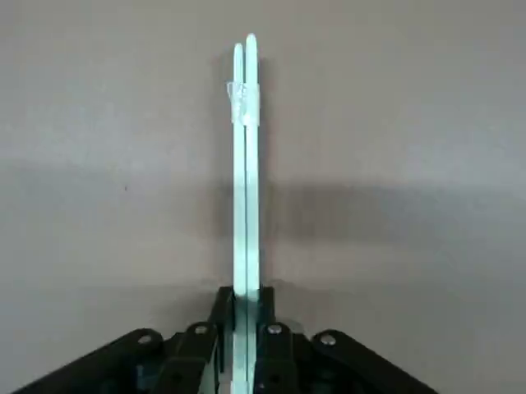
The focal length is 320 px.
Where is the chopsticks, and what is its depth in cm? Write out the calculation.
Pixel: (245, 164)
Endpoints: (233, 213), (258, 213)
Size in the image = 258 - 233 = 25 px
Actual size ≈ 1.2 cm
Distance = focal length * actual size / size in the image = 320 * 1.2 / 25 = 15.4 cm
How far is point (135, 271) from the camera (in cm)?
17.0
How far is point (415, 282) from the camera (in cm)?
17.7
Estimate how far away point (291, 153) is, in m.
0.170
